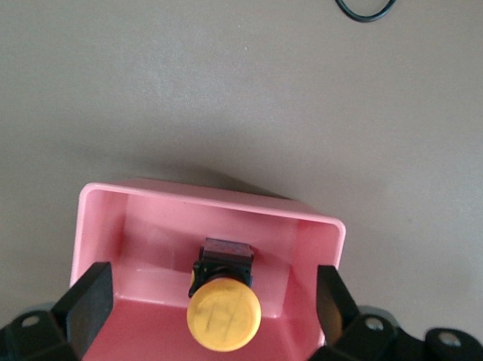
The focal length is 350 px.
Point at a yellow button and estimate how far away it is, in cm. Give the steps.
Position in the image: (223, 313)
Endpoints: (187, 314), (260, 314)
Size in pixels = 260 − 187 = 73 px
Real size ≈ 3.8 cm
Depth = focal length × real size / size in pixels = 350 × 3.8 / 73 = 18.2 cm
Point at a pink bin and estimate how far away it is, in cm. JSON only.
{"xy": [143, 225], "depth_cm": 25.7}
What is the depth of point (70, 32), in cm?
24.6
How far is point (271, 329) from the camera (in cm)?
26.0
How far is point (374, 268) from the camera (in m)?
0.272
